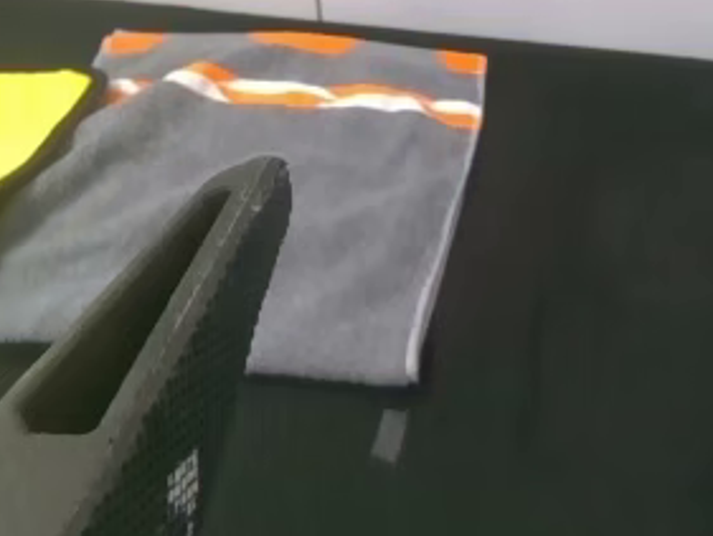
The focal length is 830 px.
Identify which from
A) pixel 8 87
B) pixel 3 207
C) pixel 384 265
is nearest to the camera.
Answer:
pixel 384 265

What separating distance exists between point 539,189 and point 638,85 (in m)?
0.187

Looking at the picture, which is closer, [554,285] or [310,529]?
[310,529]

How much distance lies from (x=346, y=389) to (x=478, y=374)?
0.071m

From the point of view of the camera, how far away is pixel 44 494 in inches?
3.08

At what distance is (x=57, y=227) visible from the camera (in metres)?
0.543

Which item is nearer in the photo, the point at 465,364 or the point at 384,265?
the point at 465,364

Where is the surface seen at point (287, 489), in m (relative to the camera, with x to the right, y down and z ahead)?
(-0.030, 0.104, 0.411)

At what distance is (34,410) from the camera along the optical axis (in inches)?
3.47

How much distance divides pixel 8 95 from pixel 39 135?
0.067m

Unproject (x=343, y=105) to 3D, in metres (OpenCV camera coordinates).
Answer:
(-0.007, -0.123, 0.630)

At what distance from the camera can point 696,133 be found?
0.613 m

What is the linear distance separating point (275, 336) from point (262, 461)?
76 mm

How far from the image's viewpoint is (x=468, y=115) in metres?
0.623

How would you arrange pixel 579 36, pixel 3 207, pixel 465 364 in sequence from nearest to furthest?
1. pixel 465 364
2. pixel 3 207
3. pixel 579 36

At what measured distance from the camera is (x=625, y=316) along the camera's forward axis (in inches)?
18.50

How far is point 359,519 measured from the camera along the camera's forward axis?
1.298 feet

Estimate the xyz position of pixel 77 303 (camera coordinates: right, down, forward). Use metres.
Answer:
(-0.149, 0.019, 0.491)

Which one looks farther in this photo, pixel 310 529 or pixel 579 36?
pixel 579 36

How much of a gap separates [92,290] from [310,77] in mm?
259

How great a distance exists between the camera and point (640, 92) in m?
0.661

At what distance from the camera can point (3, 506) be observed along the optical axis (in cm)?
7.8

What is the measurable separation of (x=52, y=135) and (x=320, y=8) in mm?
278
